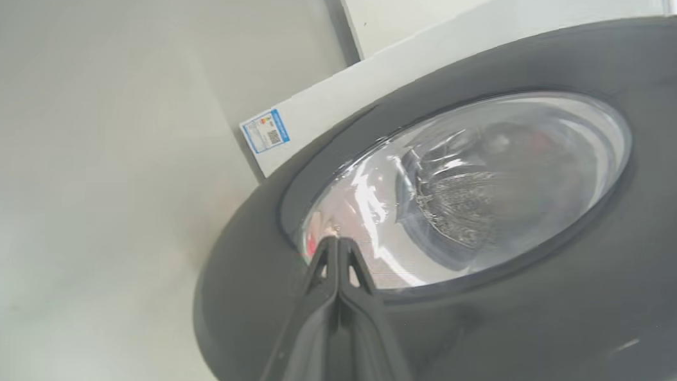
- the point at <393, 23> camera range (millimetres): 942
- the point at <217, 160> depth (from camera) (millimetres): 641
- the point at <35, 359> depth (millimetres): 329
